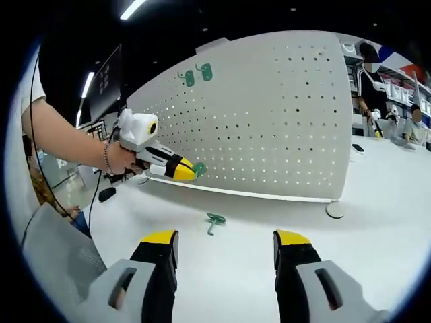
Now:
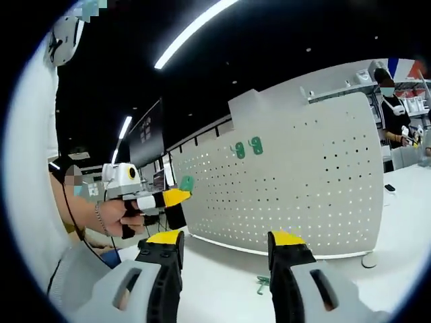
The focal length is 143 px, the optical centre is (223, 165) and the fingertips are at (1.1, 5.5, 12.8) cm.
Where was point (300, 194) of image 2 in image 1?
[260, 135]
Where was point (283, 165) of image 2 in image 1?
[234, 92]
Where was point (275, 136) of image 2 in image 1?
[228, 63]
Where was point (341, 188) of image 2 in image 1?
[304, 132]
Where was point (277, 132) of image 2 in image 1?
[230, 58]
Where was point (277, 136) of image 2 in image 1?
[229, 62]
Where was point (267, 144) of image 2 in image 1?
[217, 71]
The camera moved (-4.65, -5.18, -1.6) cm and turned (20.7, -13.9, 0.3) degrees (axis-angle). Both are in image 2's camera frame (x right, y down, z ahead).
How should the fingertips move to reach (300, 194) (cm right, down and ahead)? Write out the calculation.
Same point in image 1: (260, 135)
Lens distortion: too large to triangulate
Depth by eye ~ 28.5 cm
Right of the camera ~ 17.4 cm
Down from the camera ~ 6.7 cm
From the fingertips = (right, down, depth) - fingertips = (17.4, 6.7, 28.5) - (1.1, 5.5, 12.8) = (16.3, 1.2, 15.7) cm
Would closing now pinch that exact spot? no
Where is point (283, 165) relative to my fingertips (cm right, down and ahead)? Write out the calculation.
Same point in image 1: (234, 92)
Lens distortion: too large to triangulate
Depth by eye ~ 30.7 cm
Right of the camera ~ 13.6 cm
Down from the camera ~ -0.1 cm
From the fingertips = (right, down, depth) - fingertips = (13.6, -0.1, 30.7) - (1.1, 5.5, 12.8) = (12.5, -5.6, 17.9) cm
Would closing now pinch that exact spot? no
